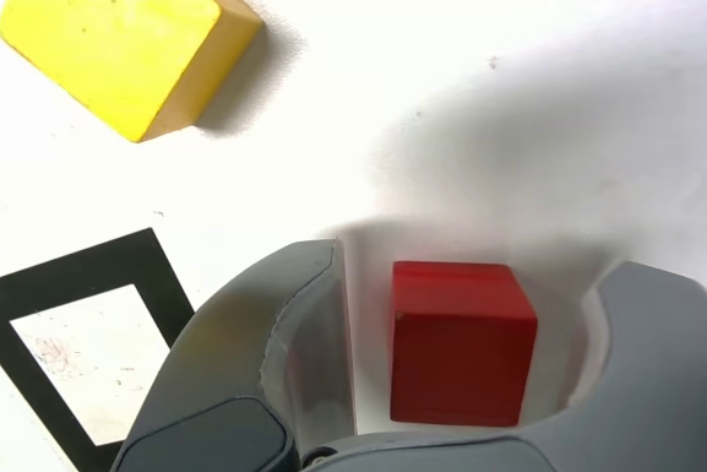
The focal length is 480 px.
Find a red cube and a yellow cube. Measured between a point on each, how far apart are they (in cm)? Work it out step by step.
Red cube: at (466, 324), depth ~ 13.2 cm
Yellow cube: at (143, 60), depth ~ 11.1 cm
Difference across the image ~ 10.3 cm
Depth difference = 13.2 - 11.1 = 2.1 cm
Straight-line distance = sqrt(difference across the image**2 + depth difference**2) = sqrt(10.3**2 + 2.1**2) = 10.5 cm
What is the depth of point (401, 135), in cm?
15.2
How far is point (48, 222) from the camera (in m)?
0.176
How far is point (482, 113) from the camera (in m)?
0.147
